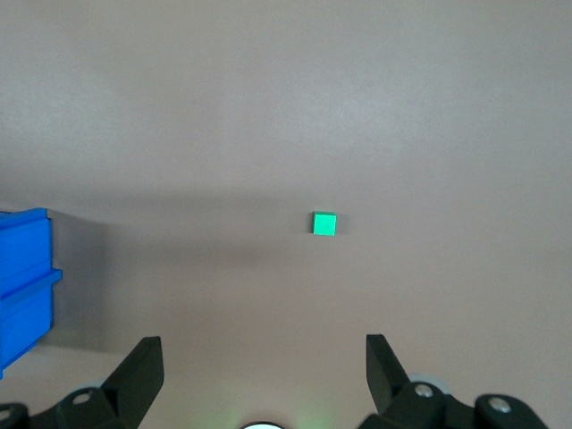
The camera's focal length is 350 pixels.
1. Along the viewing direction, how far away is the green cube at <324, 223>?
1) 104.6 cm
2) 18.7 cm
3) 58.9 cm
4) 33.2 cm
3
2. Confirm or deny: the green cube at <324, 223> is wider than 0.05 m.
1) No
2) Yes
1
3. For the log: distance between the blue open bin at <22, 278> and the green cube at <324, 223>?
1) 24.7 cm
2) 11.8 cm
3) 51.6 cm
3
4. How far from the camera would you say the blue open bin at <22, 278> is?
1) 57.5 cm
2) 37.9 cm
1
